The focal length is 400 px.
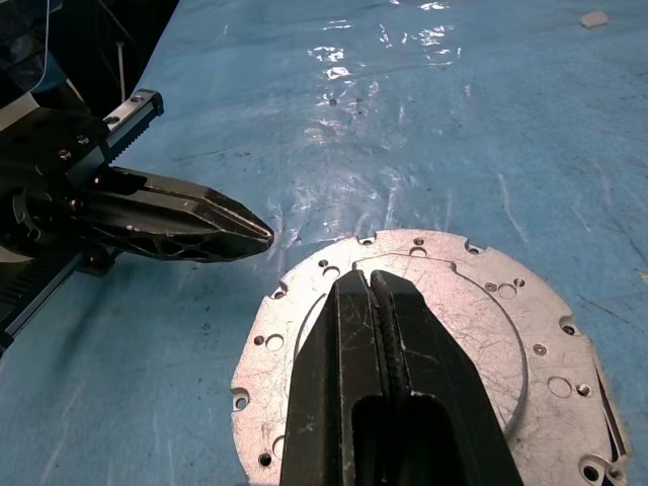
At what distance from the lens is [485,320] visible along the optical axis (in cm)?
11.5

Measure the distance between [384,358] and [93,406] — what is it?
0.140 m

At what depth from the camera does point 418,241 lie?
0.141m

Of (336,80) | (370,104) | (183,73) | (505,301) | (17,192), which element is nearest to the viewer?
(505,301)

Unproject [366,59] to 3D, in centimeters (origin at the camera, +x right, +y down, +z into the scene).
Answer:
(3.5, -14.4, 30.7)

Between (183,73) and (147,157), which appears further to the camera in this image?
(183,73)

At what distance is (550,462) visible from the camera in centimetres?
9.5

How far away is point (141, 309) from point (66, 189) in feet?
0.210

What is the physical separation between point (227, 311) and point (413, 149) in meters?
0.134

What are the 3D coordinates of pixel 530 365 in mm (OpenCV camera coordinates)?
(57, 33, 108)

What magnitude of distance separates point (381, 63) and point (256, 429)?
0.276 meters

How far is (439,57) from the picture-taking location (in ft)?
0.954

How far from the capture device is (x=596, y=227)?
171 millimetres

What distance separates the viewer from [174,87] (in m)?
0.331

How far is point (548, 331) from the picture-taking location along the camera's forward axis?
114 mm

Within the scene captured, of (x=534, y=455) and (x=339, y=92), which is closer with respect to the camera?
(x=534, y=455)

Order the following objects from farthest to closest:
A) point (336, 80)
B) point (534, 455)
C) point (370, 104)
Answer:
1. point (336, 80)
2. point (370, 104)
3. point (534, 455)

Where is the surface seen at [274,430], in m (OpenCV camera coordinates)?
(-0.012, 0.047, 0.101)

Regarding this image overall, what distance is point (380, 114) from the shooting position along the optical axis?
253 millimetres

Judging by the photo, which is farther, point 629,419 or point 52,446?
point 52,446

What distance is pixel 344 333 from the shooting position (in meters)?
0.070

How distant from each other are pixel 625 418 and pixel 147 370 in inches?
6.71

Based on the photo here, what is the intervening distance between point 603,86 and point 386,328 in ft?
0.821
